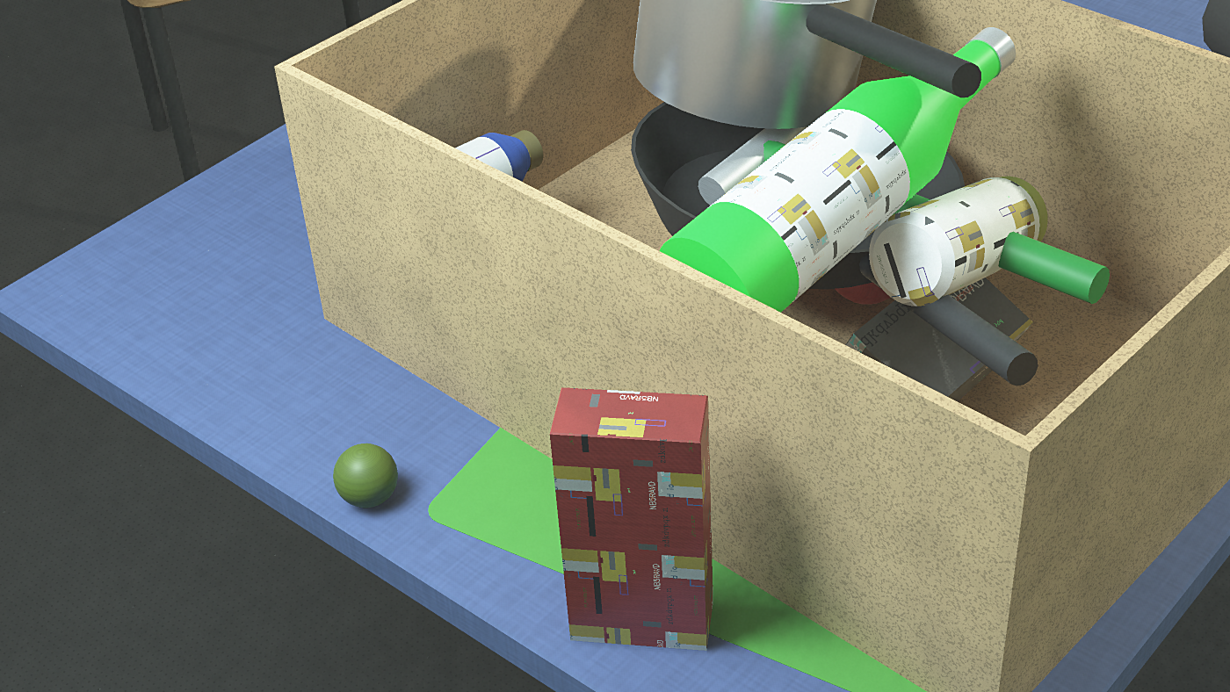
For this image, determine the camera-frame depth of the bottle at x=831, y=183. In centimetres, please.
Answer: 105.7
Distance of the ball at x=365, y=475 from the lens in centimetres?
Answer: 116.0
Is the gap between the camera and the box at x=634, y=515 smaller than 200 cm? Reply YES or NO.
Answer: YES
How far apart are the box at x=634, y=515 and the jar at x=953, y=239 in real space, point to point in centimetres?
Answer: 27.2
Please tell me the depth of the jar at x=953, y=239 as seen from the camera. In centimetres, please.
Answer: 109.9
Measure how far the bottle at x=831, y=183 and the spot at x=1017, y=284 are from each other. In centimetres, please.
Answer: 33.0
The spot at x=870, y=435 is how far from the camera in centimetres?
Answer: 96.0
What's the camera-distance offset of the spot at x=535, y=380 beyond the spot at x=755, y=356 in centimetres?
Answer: 18.1
